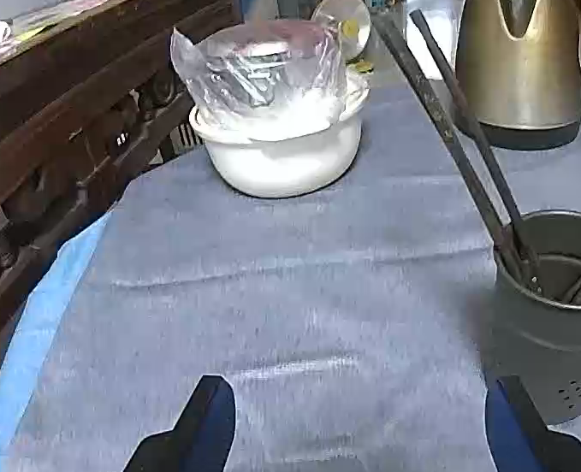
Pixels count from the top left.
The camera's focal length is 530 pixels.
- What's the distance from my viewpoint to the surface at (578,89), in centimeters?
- 51.1 centimeters from the camera.
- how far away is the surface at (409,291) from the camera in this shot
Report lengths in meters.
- Around 0.387 meters.
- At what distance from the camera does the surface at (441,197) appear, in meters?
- 0.482 meters or so.
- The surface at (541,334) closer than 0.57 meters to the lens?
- Yes.
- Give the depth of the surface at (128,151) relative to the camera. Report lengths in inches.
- Maybe 25.8 inches.
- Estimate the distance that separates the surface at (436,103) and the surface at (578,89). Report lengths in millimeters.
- 394 millimeters or so.
